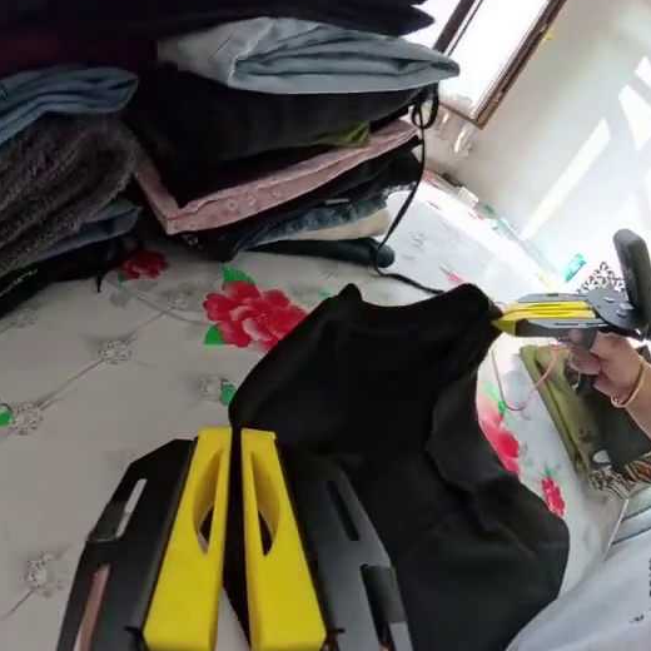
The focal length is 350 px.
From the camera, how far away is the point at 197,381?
420 millimetres

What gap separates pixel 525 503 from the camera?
1.699 ft

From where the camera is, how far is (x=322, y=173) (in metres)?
0.530

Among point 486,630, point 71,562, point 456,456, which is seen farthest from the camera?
point 456,456

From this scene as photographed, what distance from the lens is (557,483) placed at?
661 millimetres

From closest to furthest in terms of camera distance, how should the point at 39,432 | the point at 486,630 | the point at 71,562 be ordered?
the point at 71,562 < the point at 39,432 < the point at 486,630

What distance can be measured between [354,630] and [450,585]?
44.2 centimetres

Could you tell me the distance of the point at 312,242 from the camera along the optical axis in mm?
755

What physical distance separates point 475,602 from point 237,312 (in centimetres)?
54.9

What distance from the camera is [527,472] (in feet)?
2.058

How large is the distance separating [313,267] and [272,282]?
131 millimetres

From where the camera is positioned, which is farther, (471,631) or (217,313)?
(217,313)

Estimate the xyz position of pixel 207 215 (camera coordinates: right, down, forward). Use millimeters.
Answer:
(-156, -160, 478)

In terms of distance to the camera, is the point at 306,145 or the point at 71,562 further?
the point at 306,145

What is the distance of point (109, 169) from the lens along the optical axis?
1.095ft

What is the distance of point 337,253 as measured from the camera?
2.633 ft

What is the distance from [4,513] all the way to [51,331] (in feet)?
0.811

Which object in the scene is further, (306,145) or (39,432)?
(306,145)

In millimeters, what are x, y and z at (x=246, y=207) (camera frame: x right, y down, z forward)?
(-105, -172, 495)

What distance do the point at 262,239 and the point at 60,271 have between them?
0.332 metres

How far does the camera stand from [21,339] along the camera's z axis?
341 millimetres

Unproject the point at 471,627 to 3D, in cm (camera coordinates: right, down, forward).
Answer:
(22.1, 36.5, 33.4)

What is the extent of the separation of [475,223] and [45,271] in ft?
6.815
